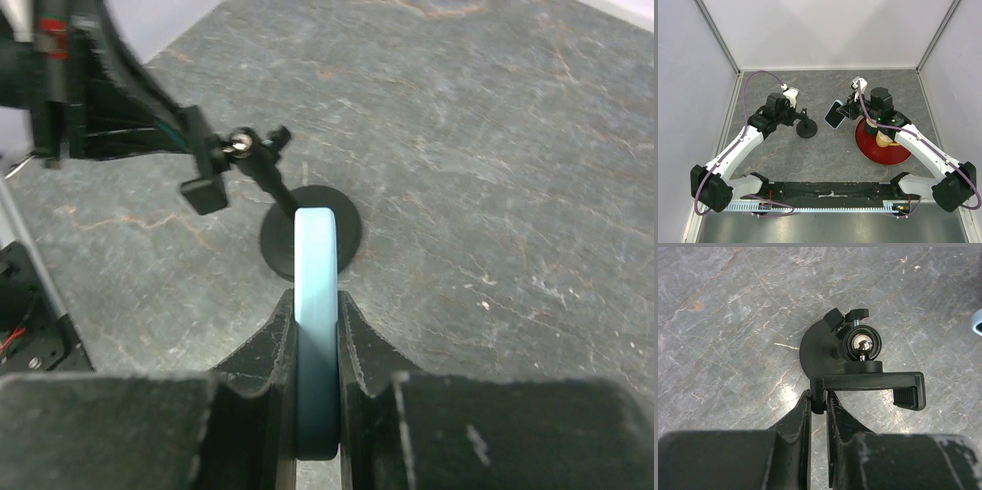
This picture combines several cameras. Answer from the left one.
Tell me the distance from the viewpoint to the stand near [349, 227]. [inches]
16.4 in

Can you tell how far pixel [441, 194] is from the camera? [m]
0.419 m

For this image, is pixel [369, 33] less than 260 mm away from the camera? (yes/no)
No

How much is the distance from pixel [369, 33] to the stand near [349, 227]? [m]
0.290 m

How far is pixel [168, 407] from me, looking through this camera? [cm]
3.3 cm

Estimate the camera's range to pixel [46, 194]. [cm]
56.6 cm

